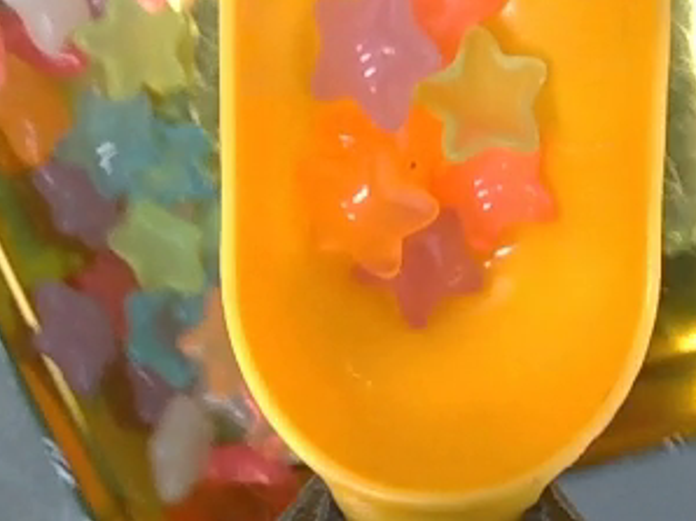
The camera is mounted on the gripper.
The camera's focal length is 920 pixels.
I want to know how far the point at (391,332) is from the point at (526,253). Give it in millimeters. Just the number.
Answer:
19
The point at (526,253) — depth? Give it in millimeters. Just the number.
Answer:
110
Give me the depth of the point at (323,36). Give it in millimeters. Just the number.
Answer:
113
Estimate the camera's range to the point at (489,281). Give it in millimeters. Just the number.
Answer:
111
